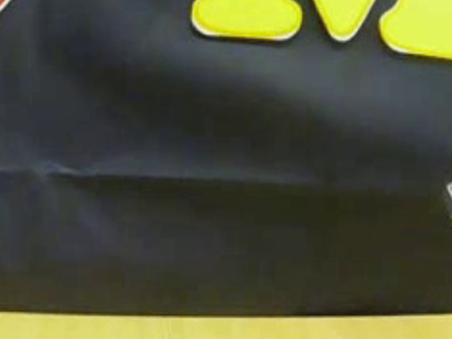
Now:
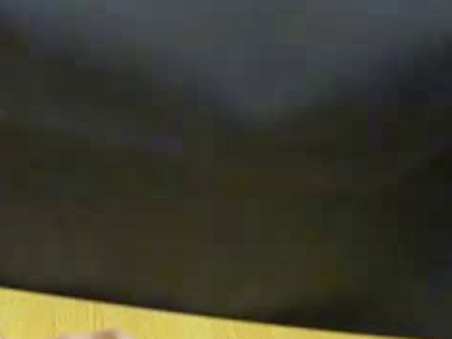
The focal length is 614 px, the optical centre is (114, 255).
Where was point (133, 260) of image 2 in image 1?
[407, 278]
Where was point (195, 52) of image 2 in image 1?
[433, 124]
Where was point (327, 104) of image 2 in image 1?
out of view
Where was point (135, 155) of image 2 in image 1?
[405, 200]
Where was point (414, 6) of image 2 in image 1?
out of view
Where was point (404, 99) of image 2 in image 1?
out of view
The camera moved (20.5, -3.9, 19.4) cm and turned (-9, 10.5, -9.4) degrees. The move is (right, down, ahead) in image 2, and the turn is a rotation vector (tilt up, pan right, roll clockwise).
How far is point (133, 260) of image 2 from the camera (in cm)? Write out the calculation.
Match in image 1: (407, 278)
Lens distortion: too large to triangulate
Depth by eye: about 53.9 cm
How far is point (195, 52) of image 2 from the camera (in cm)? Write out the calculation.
Match in image 1: (433, 124)
Lens distortion: too large to triangulate
Depth by eye: about 42.0 cm
